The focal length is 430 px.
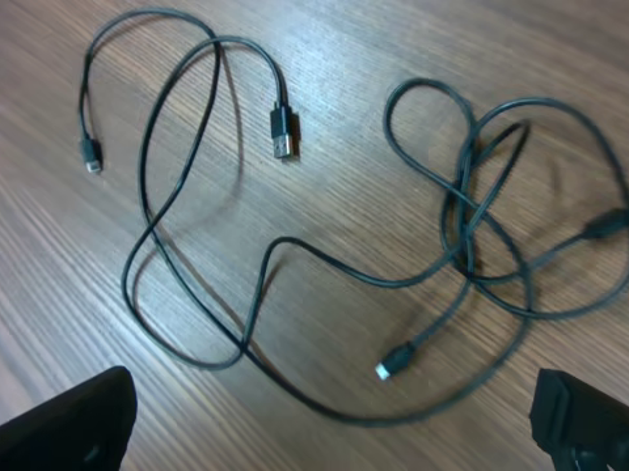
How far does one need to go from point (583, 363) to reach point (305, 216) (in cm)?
16.5

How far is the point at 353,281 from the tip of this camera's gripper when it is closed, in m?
0.150

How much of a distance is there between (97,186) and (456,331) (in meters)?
0.266

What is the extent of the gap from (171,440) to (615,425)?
0.285 m

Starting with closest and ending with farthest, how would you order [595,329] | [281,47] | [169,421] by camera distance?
[595,329] < [281,47] < [169,421]

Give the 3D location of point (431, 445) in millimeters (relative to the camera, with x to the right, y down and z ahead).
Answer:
(64, 114, 225)

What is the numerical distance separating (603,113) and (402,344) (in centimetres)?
15.5

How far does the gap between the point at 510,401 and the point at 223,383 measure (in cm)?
17.1

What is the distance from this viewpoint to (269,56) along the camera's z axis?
267mm

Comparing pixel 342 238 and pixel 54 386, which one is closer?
pixel 342 238

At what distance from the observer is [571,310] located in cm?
19.5

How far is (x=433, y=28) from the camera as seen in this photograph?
0.755 feet

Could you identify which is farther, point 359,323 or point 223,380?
point 223,380

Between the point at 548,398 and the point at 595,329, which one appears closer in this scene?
the point at 548,398

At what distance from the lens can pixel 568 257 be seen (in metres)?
0.203

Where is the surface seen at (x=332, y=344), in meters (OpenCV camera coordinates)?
(0.011, 0.064, 0.248)

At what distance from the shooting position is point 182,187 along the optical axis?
289 mm

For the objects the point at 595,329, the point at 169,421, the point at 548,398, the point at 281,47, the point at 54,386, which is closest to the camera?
the point at 548,398

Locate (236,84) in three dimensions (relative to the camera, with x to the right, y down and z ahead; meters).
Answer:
(-0.050, -0.097, 0.276)

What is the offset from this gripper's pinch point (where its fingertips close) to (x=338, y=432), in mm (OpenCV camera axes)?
(9, 79, 150)

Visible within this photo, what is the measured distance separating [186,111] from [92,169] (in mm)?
87

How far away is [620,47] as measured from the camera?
0.643 ft

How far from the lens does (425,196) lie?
230 millimetres

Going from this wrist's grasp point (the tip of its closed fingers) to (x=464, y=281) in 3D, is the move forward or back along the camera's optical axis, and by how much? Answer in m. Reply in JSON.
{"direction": "forward", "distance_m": 0.126}

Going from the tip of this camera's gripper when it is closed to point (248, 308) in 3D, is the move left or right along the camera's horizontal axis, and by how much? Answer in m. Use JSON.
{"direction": "left", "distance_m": 0.047}

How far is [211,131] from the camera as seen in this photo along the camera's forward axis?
0.925 feet

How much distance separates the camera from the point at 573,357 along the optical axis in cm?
20.1
